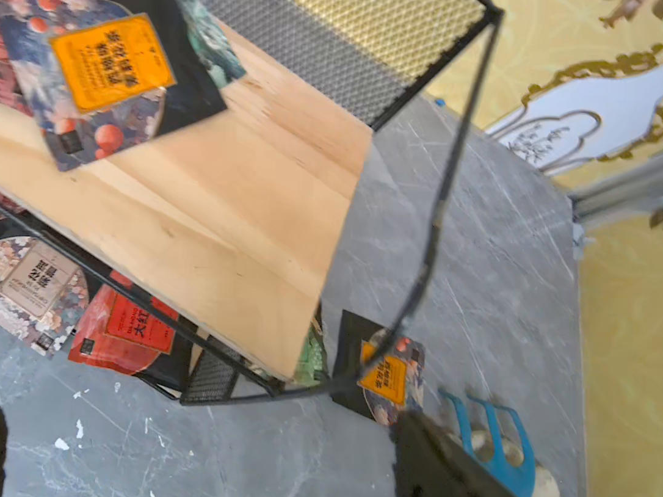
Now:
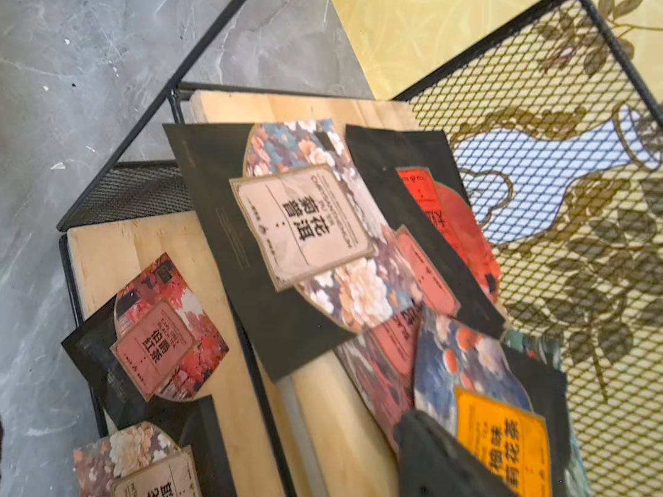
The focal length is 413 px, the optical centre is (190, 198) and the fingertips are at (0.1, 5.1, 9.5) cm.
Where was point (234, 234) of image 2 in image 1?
out of view
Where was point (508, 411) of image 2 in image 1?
[106, 26]
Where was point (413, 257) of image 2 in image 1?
out of view
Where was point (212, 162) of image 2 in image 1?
out of view
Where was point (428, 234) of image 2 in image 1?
out of view
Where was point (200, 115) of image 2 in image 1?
out of view
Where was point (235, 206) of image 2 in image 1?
out of view
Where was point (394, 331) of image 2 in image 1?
out of view
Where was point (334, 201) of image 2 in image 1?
out of view
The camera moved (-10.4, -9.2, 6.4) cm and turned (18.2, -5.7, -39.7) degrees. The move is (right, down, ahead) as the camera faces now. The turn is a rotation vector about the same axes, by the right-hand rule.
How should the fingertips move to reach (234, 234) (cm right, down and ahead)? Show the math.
Match in image 1: out of view, so can't triangulate
Depth ≈ 12.6 cm
Right of the camera = (x − centre x) × depth ÷ focal length = (234 − 190) × 12.6 ÷ 413 = 1.3 cm
Down from the camera = (y − centre y) × depth ÷ focal length = (234 − 198) × 12.6 ÷ 413 = 1.1 cm
From the fingertips = (right, down, depth) − fingertips = (1.3, 1.1, 12.6) − (0.1, 5.1, 9.5) = (1.2, -4.0, 3.1) cm
Would closing now pinch that exact spot? no
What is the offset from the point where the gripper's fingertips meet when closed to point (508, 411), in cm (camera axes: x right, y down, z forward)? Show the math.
Match in image 1: (106, 26)
Lens distortion: small
Corrected for the turn = (106, 26) rotated by (-18.2, 5.7, 39.7) degrees = (226, 158)
Shift in x = 226 − 508 = -282 px
Pixels from centre = 226 − 190 = 36 px
Depth = (focal length × move right − pixels from centre × move ahead) ÷ shift = (413 × (-10.4) − 36 × 6.4) ÷ (-282) = (-4295.2 − 230.4) ÷ (-282) = -4525.6 ÷ (-282) = 16.0 cm
Right of the camera ≈ 12.3 cm
Down from the camera ≈ 7.8 cm
From the fingertips = (right, down, depth) − fingertips = (12.3, 7.8, 16.0) − (0.1, 5.1, 9.5) = (12.2, 2.7, 6.5) cm
Would closing now pinch that exact spot? no
